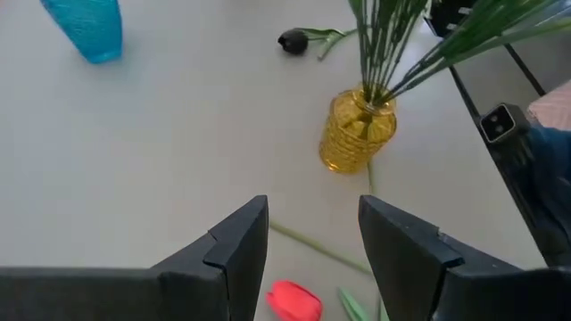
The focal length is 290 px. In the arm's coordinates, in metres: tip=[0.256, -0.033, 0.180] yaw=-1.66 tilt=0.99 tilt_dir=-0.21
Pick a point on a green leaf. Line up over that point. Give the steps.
Green leaf: at (353, 308)
Where the gripper would land: (264, 300)
Gap right in the picture ≈ 0.082 m
Gap up in the picture ≈ -0.001 m
Picture right, in the arm's axes = (cos(yaw), sin(yaw)) = (cos(-1.66), sin(-1.66)) = (-0.089, -0.996)
Picture up, in the arm's axes = (-sin(yaw), cos(yaw)) = (0.996, -0.089)
Move = gap right · picture right + gap up · picture up = 0.082 · (-0.089, -0.996) + (-0.001) · (0.996, -0.089) = (-0.008, -0.082) m
New position = tip + move = (0.256, -0.033) + (-0.008, -0.082) = (0.248, -0.115) m
Length of the move = √((-0.008)² + (-0.082)²) = 0.082 m
Lined up already (within 0.02 m)? 0.082 ≥ 0.02, so no
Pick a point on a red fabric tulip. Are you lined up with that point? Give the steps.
Red fabric tulip: at (296, 306)
Where the gripper would land: (264, 300)
Gap right in the picture ≈ 0.025 m
Gap up in the picture ≈ -0.006 m
Picture right, in the arm's axes = (cos(yaw), sin(yaw)) = (cos(-1.66), sin(-1.66)) = (-0.089, -0.996)
Picture up, in the arm's axes = (-sin(yaw), cos(yaw)) = (0.996, -0.089)
Move = gap right · picture right + gap up · picture up = 0.025 · (-0.089, -0.996) + (-0.006) · (0.996, -0.089) = (-0.008, -0.024) m
New position = tip + move = (0.256, -0.033) + (-0.008, -0.024) = (0.248, -0.057) m
Length of the move = √((-0.008)² + (-0.024)²) = 0.025 m
Lined up (within 0.02 m)? 0.025 ≥ 0.02, so no
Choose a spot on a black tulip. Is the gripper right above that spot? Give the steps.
Black tulip: at (294, 40)
Where the gripper would land: (264, 300)
Gap right in the picture ≈ 0.026 m
Gap up in the picture ≈ 0.363 m
Picture right, in the arm's axes = (cos(yaw), sin(yaw)) = (cos(-1.66), sin(-1.66)) = (-0.089, -0.996)
Picture up, in the arm's axes = (-sin(yaw), cos(yaw)) = (0.996, -0.089)
Move = gap right · picture right + gap up · picture up = 0.026 · (-0.089, -0.996) + 0.363 · (0.996, -0.089) = (0.359, -0.058) m
New position = tip + move = (0.256, -0.033) + (0.359, -0.058) = (0.615, -0.091) m
Length of the move = √(0.359² + (-0.058)²) = 0.364 m
Lined up (within 0.02 m)? 0.364 ≥ 0.02, so no
